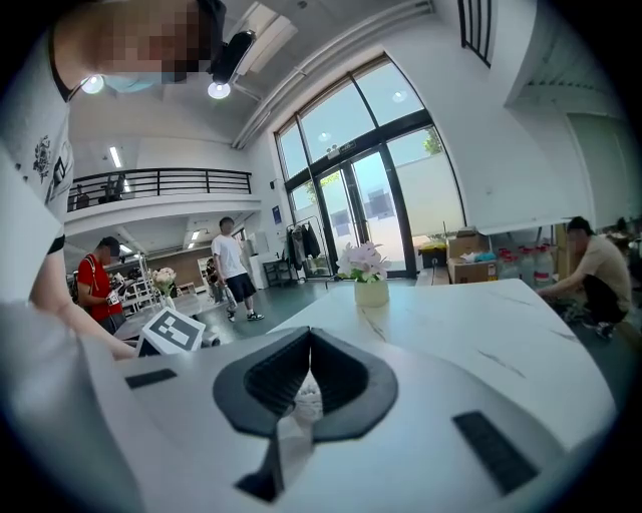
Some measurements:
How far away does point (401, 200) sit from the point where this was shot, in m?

It's 2.10 meters away.

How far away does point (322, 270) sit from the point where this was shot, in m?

It's 3.39 meters away.

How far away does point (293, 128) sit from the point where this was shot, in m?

It's 2.93 meters away.

